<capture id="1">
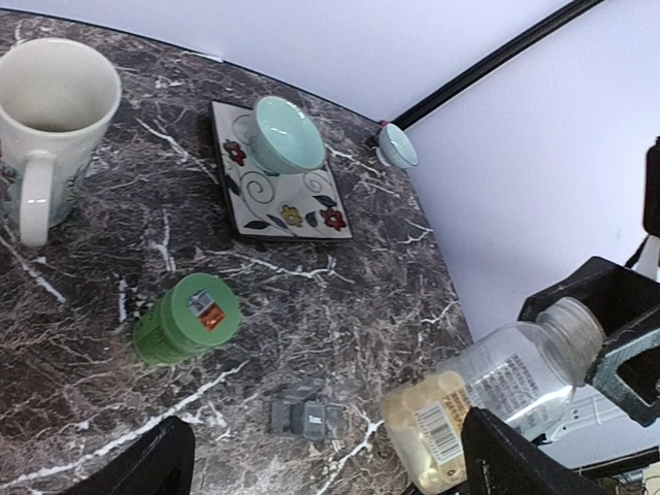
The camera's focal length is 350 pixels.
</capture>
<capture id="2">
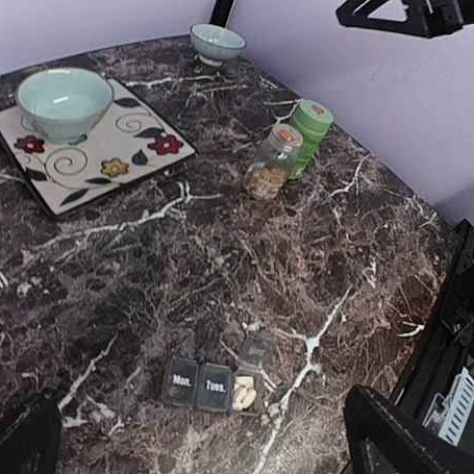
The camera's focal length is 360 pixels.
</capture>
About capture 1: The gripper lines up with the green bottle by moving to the left.
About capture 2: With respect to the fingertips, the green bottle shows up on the right side of the frame.
